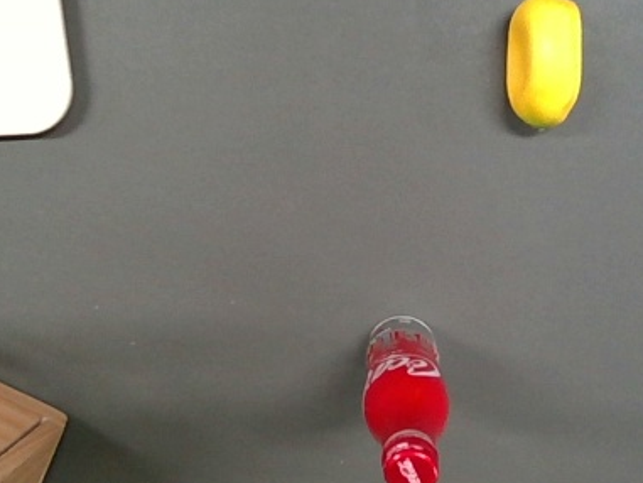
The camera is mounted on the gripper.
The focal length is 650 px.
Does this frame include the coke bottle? yes
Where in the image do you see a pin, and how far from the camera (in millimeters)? This photo doesn't show any pin.
